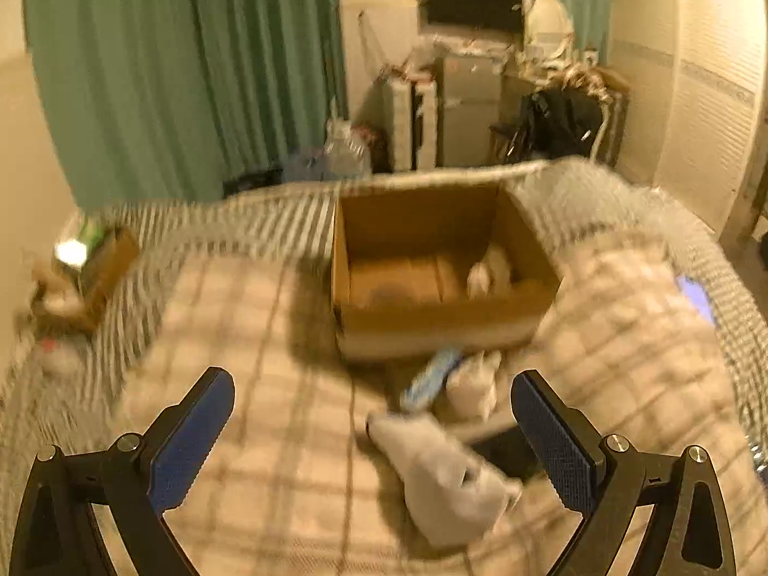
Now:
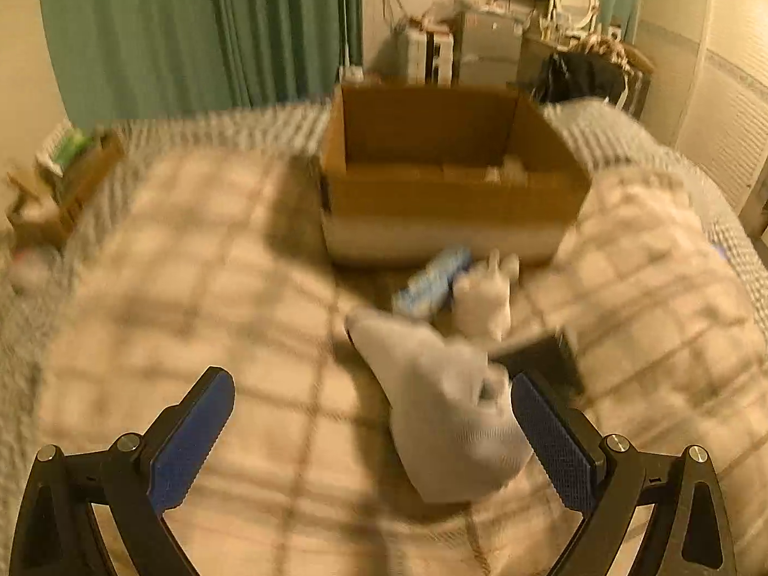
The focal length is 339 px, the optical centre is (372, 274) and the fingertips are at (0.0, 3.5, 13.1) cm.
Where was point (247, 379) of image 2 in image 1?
[298, 474]
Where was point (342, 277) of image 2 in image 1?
[356, 375]
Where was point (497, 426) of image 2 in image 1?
[476, 498]
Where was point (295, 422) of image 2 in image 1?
[337, 502]
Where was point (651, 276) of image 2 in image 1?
[618, 347]
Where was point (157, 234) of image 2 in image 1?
[194, 349]
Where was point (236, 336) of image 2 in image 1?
[282, 441]
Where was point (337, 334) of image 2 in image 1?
[358, 429]
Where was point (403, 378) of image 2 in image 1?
[411, 465]
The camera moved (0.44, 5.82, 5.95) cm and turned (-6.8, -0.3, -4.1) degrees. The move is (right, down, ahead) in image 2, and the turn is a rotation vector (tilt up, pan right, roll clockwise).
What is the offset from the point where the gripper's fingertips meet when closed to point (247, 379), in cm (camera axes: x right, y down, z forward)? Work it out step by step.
Match in image 1: (298, 474)
Lens distortion: too large to triangulate
Depth by eye ≈ 16.2 cm
Right of the camera ≈ -6.5 cm
Down from the camera ≈ 5.4 cm
Offset = (right, down, depth) - fingertips = (-6.5, 5.4, 16.2) - (0.0, 3.5, 13.1) = (-6.5, 1.9, 3.1) cm
Would closing now pinch that exact spot? no
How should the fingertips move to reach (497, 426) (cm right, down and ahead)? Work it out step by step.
Match in image 1: (476, 498)
Lens distortion: too large to triangulate
Depth by eye ≈ 11.9 cm
Right of the camera ≈ 5.0 cm
Down from the camera ≈ 6.1 cm
Offset = (right, down, depth) - fingertips = (5.0, 6.1, 11.9) - (0.0, 3.5, 13.1) = (5.0, 2.6, -1.2) cm
Would closing now pinch that exact spot? no
